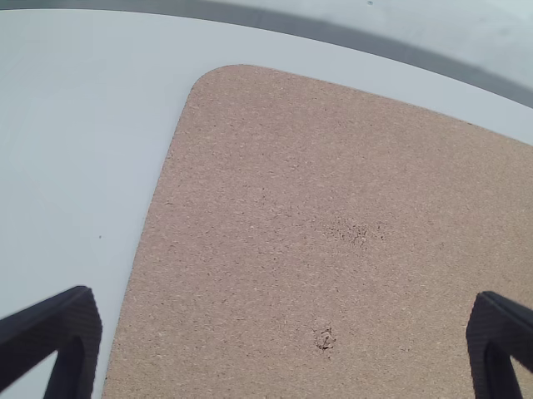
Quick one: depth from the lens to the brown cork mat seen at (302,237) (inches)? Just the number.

11.2

